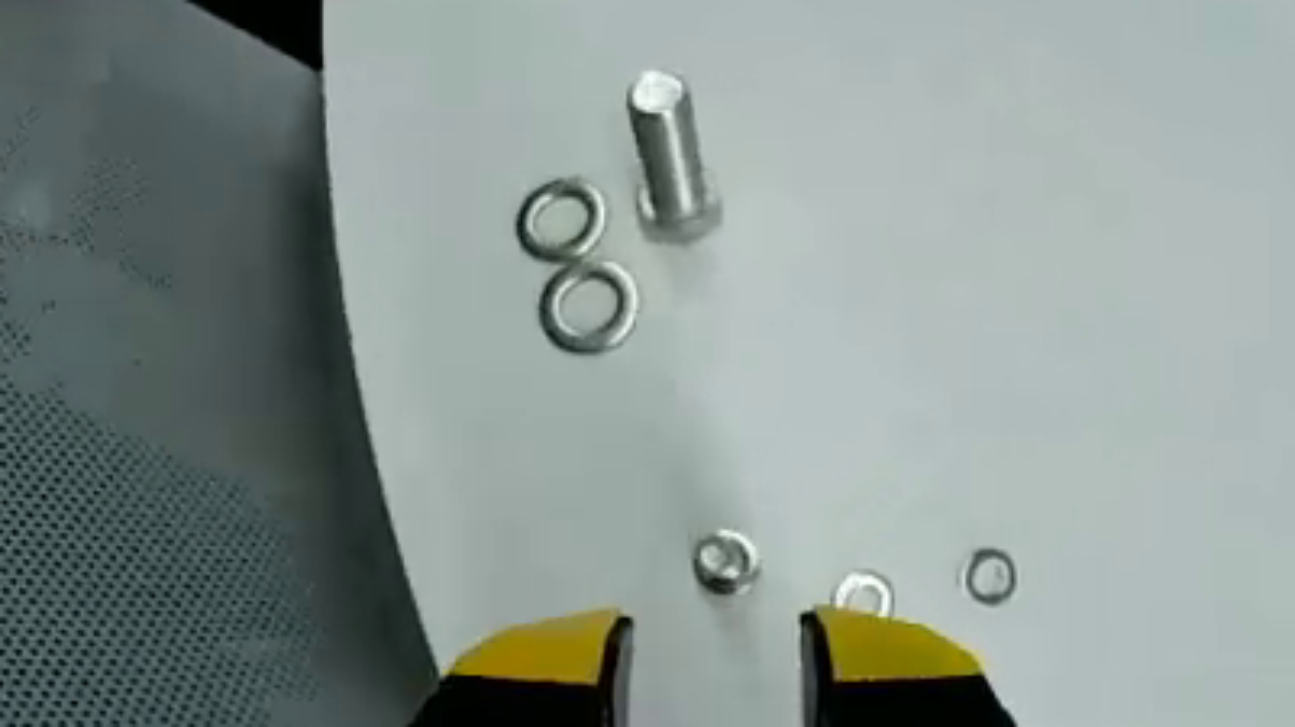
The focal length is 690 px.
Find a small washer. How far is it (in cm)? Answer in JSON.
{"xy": [589, 344], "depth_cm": 23.7}
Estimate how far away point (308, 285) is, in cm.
27.6
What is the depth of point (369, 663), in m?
0.204
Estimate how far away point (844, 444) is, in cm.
21.6
